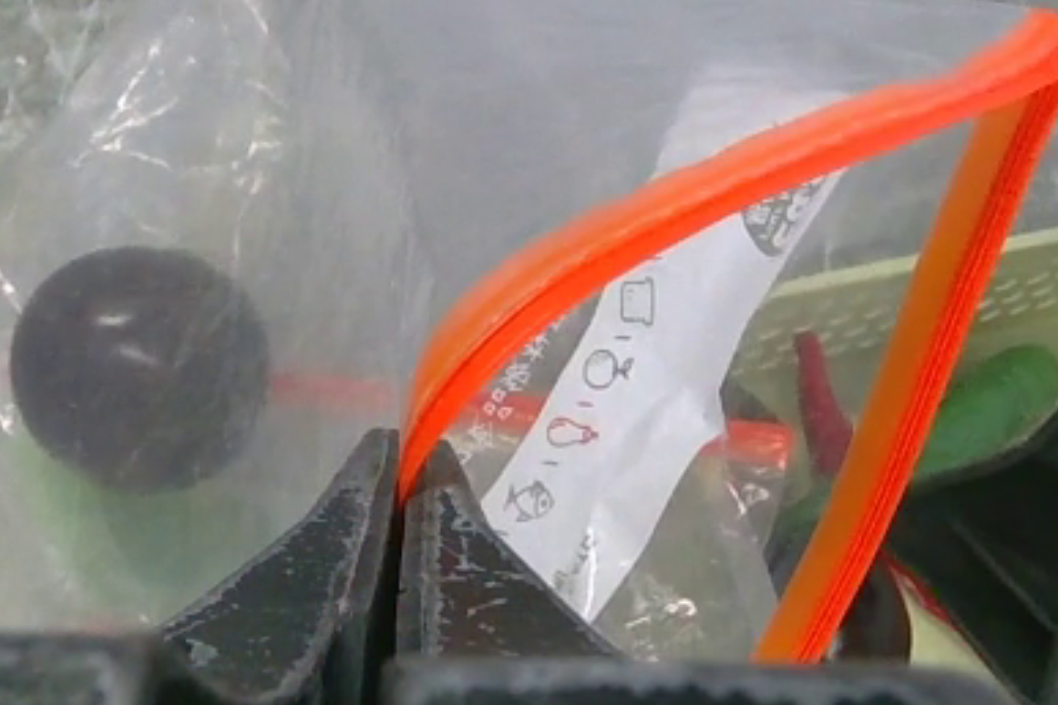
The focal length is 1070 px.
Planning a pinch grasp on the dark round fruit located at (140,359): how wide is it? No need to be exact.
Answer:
Maybe 9 cm.
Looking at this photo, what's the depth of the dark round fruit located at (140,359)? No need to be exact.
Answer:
Looks like 35 cm.
